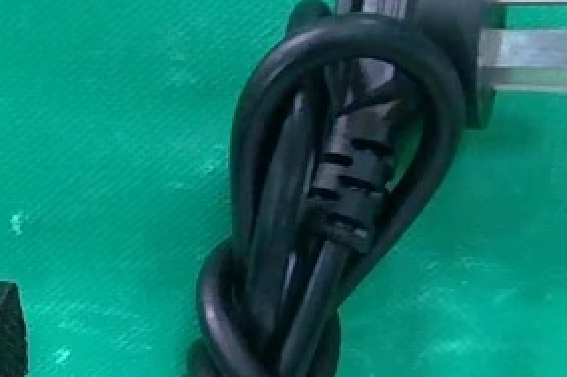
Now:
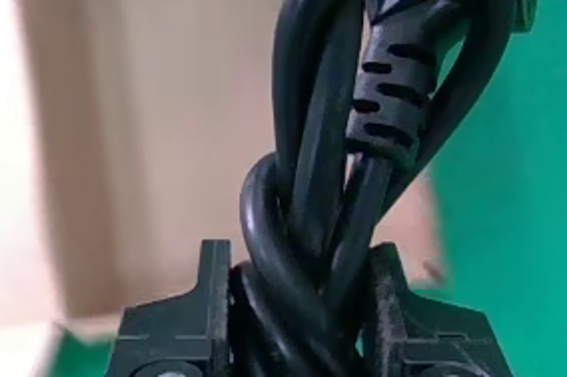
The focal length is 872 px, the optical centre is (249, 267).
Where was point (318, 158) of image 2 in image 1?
moved
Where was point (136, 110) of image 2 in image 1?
out of view
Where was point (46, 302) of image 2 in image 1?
out of view
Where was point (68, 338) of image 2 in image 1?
out of view
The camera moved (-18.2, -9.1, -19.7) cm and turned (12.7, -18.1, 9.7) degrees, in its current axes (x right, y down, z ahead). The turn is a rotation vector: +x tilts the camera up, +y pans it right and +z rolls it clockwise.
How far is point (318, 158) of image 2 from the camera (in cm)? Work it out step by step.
Match in image 1: it moved, so can't triangulate
Depth ≈ 14.6 cm
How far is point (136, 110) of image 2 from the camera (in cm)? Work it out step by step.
Match in image 1: out of view, so can't triangulate
Depth ≈ 48.3 cm
